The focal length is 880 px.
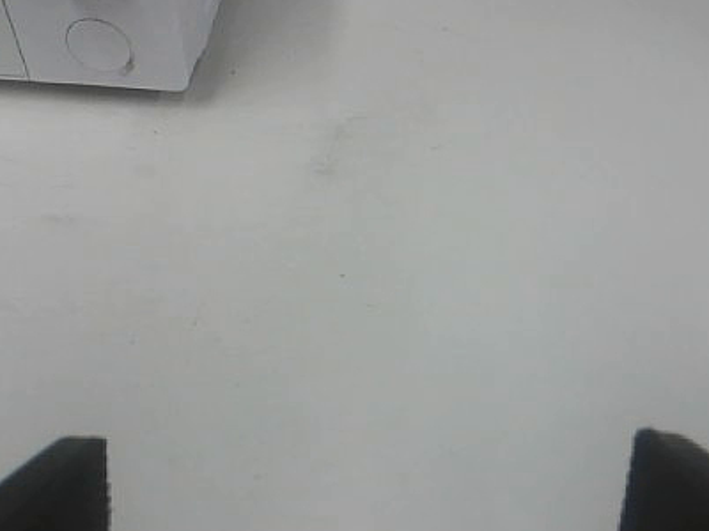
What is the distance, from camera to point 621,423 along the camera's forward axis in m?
0.40

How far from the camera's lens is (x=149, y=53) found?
1.642ft

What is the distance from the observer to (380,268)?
45.8 centimetres

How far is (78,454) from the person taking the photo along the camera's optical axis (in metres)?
0.11

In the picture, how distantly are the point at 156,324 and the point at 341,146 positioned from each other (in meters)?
0.16

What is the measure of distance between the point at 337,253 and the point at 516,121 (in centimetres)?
15.2

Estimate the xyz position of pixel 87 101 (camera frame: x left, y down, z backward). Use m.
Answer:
(0.161, -0.099, -0.539)

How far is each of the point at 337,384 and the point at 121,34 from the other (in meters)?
0.23

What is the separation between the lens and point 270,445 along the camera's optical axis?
15.41 inches

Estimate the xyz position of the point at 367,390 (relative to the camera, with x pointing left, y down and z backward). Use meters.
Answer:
(-0.006, 0.058, -0.411)

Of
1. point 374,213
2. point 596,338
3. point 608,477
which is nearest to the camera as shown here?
point 608,477

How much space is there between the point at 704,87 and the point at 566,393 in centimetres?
25.8

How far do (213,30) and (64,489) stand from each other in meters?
0.52

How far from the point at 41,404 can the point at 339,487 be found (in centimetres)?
14.1

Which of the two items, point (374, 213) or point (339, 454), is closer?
point (339, 454)

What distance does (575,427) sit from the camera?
0.40 m

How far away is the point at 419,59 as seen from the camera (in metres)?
0.57

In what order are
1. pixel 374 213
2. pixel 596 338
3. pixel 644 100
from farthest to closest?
pixel 644 100 → pixel 374 213 → pixel 596 338

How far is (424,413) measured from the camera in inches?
15.86

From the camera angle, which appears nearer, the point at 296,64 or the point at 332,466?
the point at 332,466

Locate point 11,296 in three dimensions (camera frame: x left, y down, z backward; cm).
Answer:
(17.0, 1.5, -44.3)

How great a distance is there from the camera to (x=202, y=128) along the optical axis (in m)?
0.53

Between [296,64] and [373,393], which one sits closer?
[373,393]
